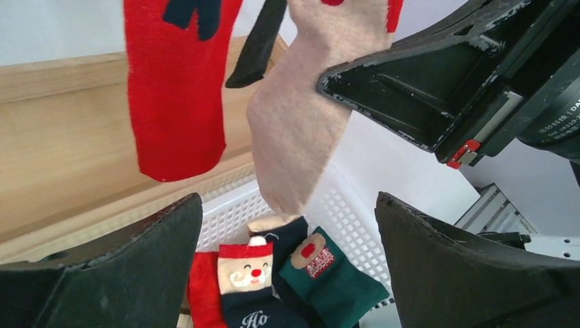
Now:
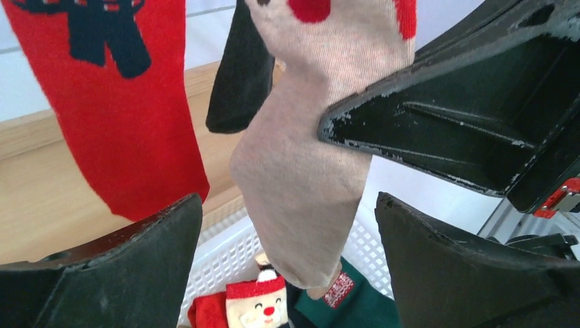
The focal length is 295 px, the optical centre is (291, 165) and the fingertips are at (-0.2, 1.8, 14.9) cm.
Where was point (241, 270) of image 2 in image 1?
[233, 234]
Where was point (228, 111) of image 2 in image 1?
[249, 68]
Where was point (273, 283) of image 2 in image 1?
[262, 248]
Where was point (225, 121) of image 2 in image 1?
[242, 78]
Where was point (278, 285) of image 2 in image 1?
[266, 251]
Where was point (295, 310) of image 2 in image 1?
[279, 276]
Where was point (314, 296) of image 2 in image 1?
[297, 266]
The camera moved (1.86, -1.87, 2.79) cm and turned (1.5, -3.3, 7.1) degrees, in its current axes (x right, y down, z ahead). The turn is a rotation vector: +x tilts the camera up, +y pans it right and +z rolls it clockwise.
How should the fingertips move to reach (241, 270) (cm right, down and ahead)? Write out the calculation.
Same point in image 1: (233, 234)
Lens distortion: small
Without the rotation = (233, 234) rotated by (-1.5, 3.3, -7.1) degrees = (259, 247)
Shift in y = 247 − 270 = -23 px
Pixels from centre = 247 − 165 = 82 px
Depth = (focal length × move down − pixels from centre × move ahead) / shift = (295 × (-1.87) − 82 × 2.79) / (-23) = (-551.65 − 228.78) / (-23) = -780.43 / (-23) = 33.9 cm
Right of the camera = (x − centre x) × depth / focal length = (241 − 291) × 33.9 / 295 = -5.7 cm
Down from the camera = (y − centre y) × depth / focal length = (270 − 165) × 33.9 / 295 = 12.1 cm
Offset = (right, down, depth) − fingertips = (-5.7, 12.1, 33.9) − (-0.2, 1.8, 14.9) = (-5.5, 10.3, 19.0) cm
If I closed now, would that point be between the fingertips? no
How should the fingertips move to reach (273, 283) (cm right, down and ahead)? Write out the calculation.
Same point in image 1: (262, 248)
Lens distortion: small
Without the rotation = (262, 248) rotated by (-1.5, 3.3, -7.1) degrees = (290, 258)
Shift in y = 258 − 283 = -25 px
Pixels from centre = 258 − 165 = 93 px
Depth = (focal length × move down − pixels from centre × move ahead) / shift = (295 × (-1.87) − 93 × 2.79) / (-25) = (-551.65 − 259.47) / (-25) = -811.12 / (-25) = 32.4 cm
Right of the camera = (x − centre x) × depth / focal length = (273 − 291) × 32.4 / 295 = -2.0 cm
Down from the camera = (y − centre y) × depth / focal length = (283 − 165) × 32.4 / 295 = 13.0 cm
Offset = (right, down, depth) − fingertips = (-2.0, 13.0, 32.4) − (-0.2, 1.8, 14.9) = (-1.8, 11.2, 17.5) cm
If I closed now, would that point be between the fingertips? no
